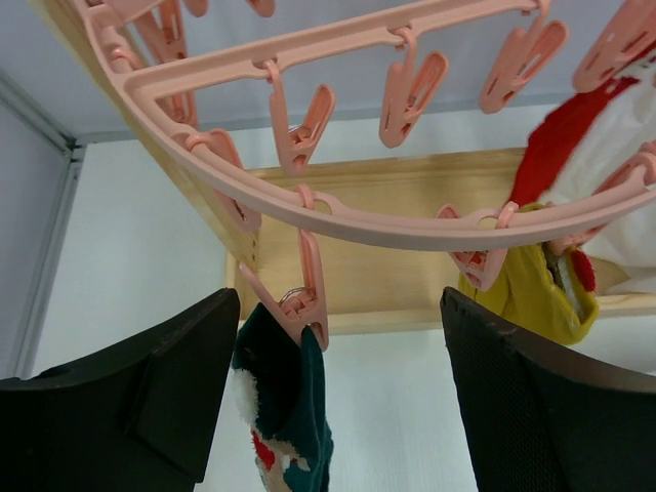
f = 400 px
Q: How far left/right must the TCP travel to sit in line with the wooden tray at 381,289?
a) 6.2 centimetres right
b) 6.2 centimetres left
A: a)
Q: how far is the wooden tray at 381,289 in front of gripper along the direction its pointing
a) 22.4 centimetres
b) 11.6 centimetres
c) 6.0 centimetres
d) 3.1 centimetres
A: a)
